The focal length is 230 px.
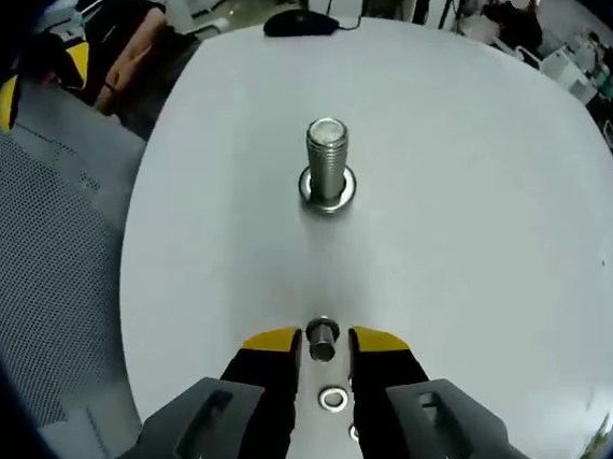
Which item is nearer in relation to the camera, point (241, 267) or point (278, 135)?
point (241, 267)

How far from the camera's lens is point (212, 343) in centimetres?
13.1

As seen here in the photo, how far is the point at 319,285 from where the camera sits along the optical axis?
0.456 ft

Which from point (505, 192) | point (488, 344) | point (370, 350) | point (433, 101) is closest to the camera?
point (370, 350)

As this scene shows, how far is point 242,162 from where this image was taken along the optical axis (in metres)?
0.17

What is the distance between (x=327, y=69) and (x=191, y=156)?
0.558ft

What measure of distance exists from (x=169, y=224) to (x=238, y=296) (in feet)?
0.28

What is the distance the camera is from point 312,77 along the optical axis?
20.2 cm

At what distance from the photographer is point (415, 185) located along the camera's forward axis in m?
0.15

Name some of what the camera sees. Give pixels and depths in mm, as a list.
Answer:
- upright threaded steel stud (326,166): 106 mm
- small silver metal washer (333,399): 114 mm
- round white table (474,208): 146 mm

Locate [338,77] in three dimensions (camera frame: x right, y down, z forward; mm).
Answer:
(32, -160, 200)

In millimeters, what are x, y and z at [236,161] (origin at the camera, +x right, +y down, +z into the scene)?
(-57, -55, 174)

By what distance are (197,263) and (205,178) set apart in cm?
6.9

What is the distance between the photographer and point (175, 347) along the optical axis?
131 millimetres

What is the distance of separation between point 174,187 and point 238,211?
0.232ft

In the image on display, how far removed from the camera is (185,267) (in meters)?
0.15

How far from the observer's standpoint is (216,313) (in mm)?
137

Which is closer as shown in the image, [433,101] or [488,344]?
[488,344]
